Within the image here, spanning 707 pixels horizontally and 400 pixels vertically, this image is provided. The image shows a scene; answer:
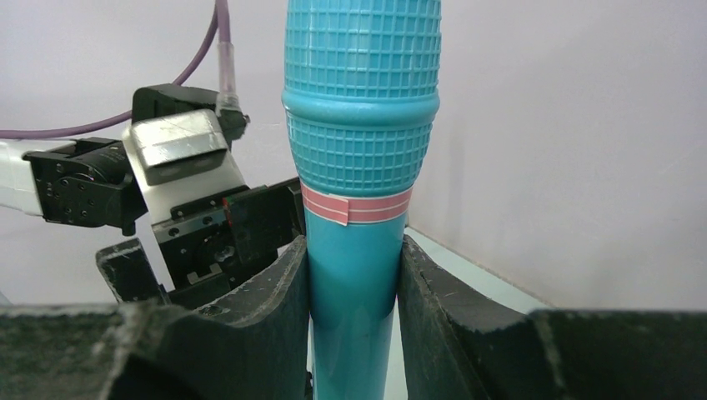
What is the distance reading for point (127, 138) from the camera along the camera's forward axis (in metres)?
0.194

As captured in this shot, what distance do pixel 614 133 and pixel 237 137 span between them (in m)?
0.563

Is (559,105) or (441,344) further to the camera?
(559,105)

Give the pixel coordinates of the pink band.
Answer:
(357, 206)

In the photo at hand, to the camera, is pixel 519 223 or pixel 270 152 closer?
pixel 519 223

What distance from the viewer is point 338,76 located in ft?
0.278

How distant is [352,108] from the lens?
0.283ft

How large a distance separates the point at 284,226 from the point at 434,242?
0.734 m

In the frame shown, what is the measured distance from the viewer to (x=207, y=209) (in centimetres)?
22.5

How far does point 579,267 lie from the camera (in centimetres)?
62.7

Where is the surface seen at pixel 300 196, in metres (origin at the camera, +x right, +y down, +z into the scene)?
(-0.037, -0.004, 0.236)

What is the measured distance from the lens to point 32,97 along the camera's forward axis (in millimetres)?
570

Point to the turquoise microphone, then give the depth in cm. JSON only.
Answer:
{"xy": [360, 283], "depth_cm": 11.6}

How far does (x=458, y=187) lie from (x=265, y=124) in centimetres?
45.8

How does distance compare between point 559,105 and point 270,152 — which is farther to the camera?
point 270,152

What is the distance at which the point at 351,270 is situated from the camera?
0.113 metres

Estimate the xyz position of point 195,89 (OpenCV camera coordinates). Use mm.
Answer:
(-118, -82, 261)

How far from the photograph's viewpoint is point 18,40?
0.545 m

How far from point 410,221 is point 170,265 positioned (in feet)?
2.799
